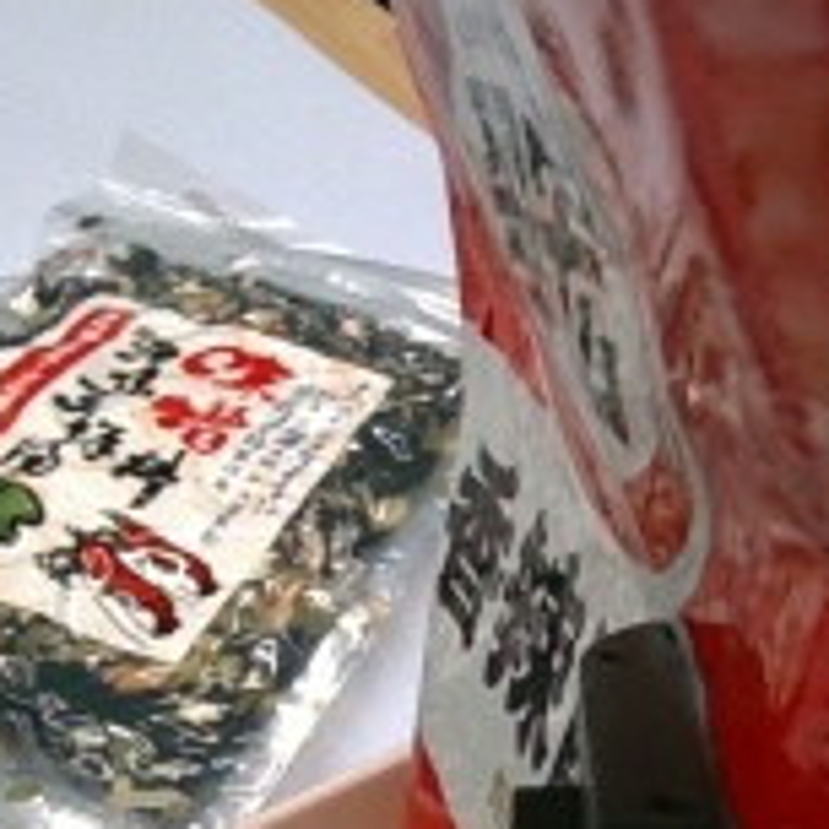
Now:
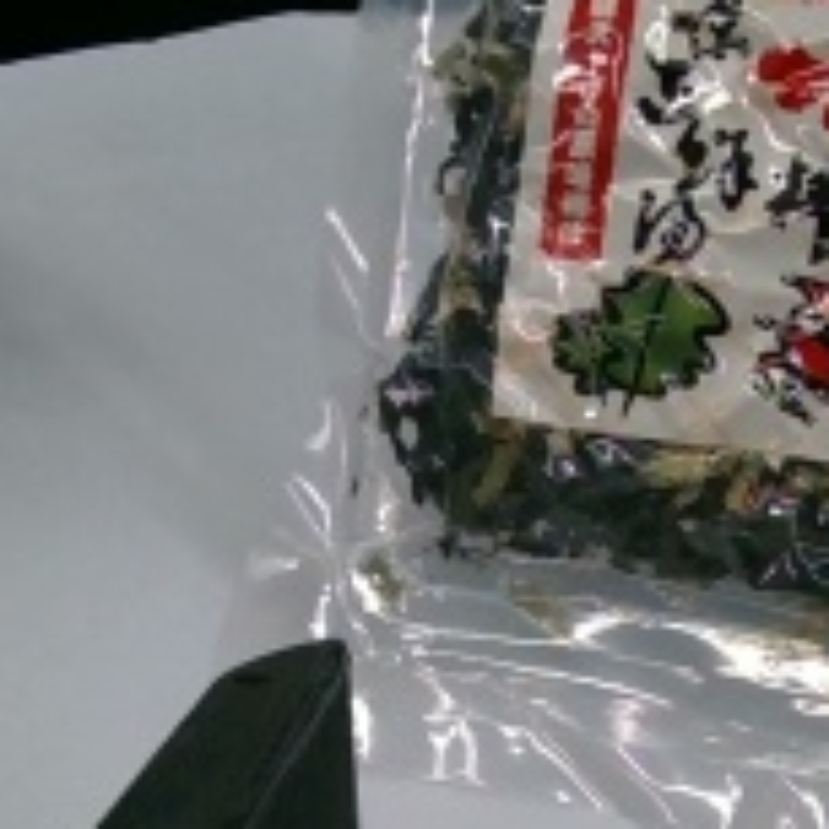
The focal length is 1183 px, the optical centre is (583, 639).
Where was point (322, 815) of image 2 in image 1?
on the gripper
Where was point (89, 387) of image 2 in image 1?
out of view
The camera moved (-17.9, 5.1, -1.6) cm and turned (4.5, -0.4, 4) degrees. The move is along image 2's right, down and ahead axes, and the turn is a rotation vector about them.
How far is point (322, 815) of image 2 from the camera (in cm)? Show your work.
In image 1: it moves with the camera, so can't triangulate
Depth ≈ 8.7 cm
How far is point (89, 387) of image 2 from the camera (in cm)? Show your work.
In image 1: out of view, so can't triangulate
Depth ≈ 33.8 cm
